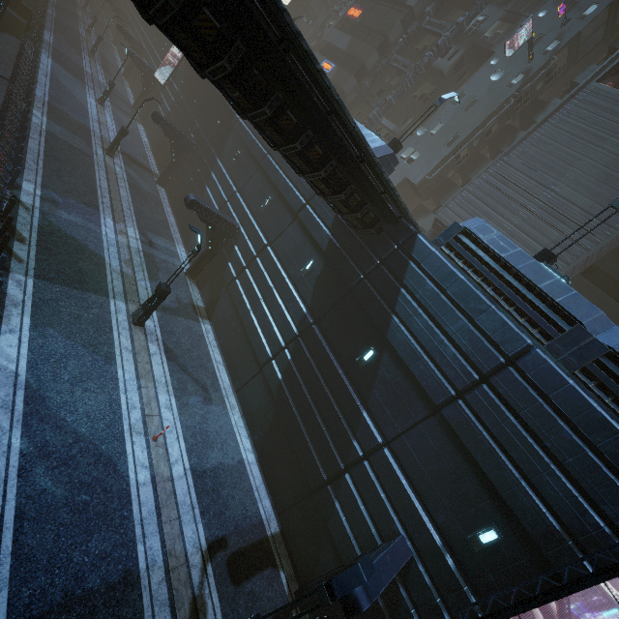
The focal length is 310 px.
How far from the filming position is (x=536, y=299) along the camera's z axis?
10227 millimetres

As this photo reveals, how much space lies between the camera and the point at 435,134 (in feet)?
91.5

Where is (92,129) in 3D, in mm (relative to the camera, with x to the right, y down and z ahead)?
(-17572, -14598, 25047)

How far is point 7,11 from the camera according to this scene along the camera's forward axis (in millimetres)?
28375

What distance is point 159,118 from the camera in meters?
23.7

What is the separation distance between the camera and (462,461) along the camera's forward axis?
393 inches

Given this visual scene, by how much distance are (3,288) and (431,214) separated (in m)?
28.6

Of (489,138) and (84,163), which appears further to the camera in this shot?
(489,138)

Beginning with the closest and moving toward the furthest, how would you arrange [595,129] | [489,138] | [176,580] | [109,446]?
[176,580] → [109,446] → [595,129] → [489,138]

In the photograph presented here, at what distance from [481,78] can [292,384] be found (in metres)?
30.8

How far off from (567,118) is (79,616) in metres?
33.2

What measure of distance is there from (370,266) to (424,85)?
29.6 meters

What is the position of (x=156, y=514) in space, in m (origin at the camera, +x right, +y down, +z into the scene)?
(-4.89, 6.53, 9.88)

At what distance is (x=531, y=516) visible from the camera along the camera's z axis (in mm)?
8578

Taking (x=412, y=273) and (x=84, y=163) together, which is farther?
(x=84, y=163)

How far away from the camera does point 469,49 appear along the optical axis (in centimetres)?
2867

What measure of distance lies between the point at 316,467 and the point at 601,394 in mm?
9683

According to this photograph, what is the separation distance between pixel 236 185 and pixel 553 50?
26.6 m

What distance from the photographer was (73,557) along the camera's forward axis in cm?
781

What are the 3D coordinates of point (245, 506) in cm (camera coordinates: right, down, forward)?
(-257, 787, 1238)

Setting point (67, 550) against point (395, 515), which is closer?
point (67, 550)

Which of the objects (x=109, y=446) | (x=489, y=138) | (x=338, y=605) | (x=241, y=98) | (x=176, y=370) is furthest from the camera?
(x=489, y=138)

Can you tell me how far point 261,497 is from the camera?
43.5ft
